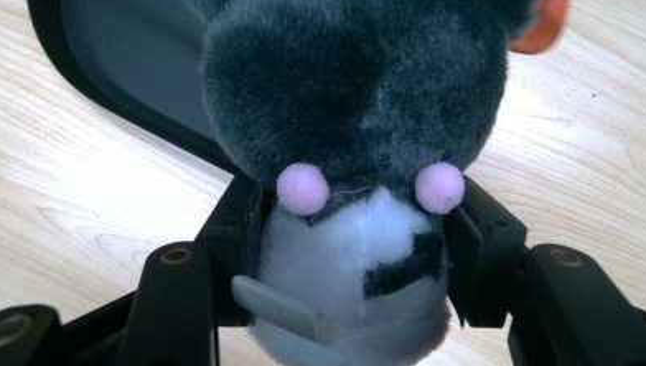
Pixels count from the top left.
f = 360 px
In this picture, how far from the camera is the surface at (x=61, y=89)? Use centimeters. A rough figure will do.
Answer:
25
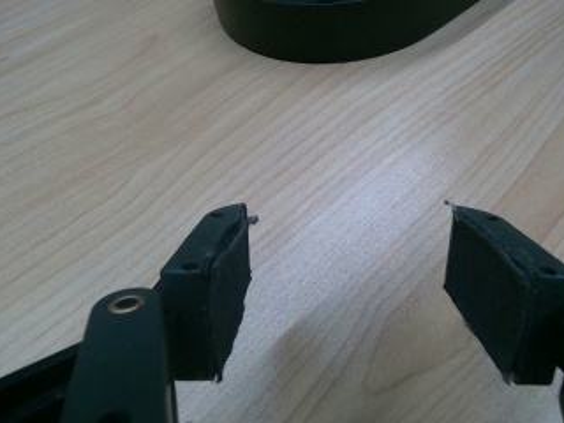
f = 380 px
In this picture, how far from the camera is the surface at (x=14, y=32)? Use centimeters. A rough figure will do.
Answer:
27
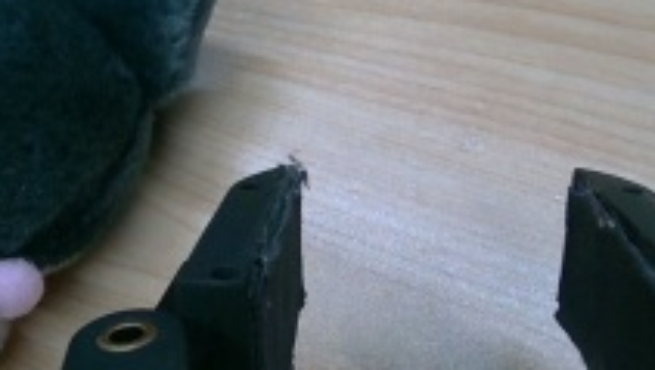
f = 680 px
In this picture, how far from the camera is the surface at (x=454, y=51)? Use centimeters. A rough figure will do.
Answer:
16
